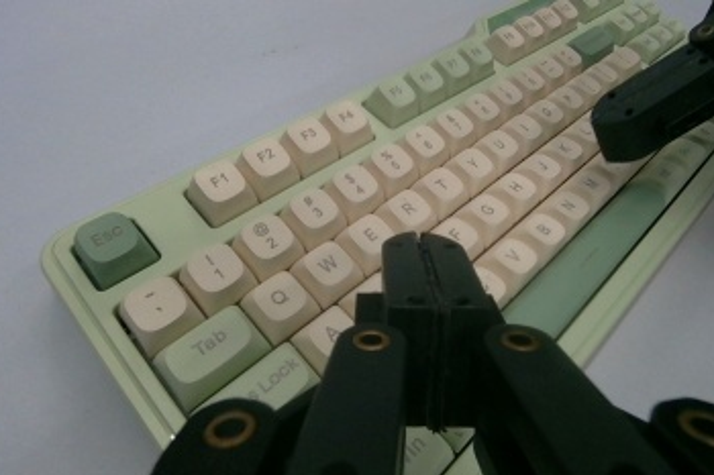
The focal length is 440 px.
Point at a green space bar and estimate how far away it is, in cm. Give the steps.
Position in the image: (543, 308)
Edge pixels: (571, 242), (607, 276)
Size in pixels = √((607 - 571)² + (276 - 242)²) = 50 px
Physical size ≈ 1.7 cm
Depth = focal length · physical size / size in pixels = 440 · 1.7 / 50 = 15.0 cm
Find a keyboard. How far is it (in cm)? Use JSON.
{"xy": [211, 276], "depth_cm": 13.0}
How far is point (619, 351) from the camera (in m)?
0.169
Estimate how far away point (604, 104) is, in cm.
16.8
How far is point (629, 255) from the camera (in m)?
0.170
